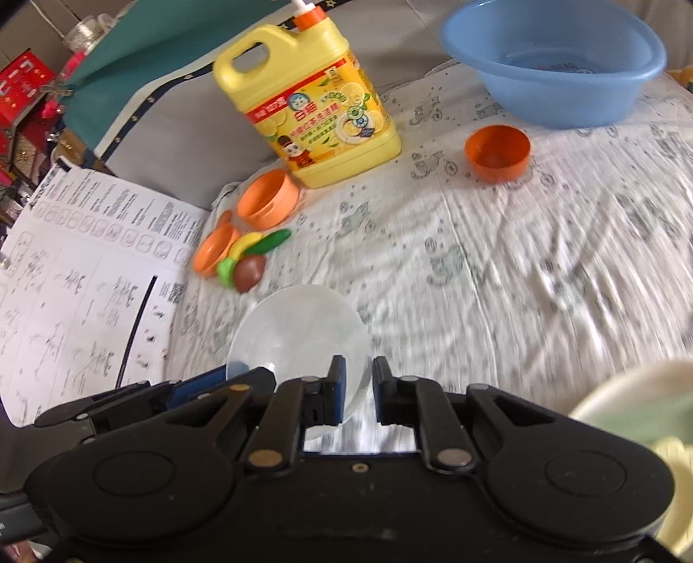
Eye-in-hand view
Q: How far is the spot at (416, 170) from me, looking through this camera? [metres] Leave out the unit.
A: 0.340
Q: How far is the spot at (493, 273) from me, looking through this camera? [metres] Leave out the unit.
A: 0.244
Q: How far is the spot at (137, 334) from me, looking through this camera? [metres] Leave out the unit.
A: 0.455
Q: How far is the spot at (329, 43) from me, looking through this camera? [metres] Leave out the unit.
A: 0.256
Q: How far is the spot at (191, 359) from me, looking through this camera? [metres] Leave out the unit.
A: 0.390
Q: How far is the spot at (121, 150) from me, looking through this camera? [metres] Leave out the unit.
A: 0.525
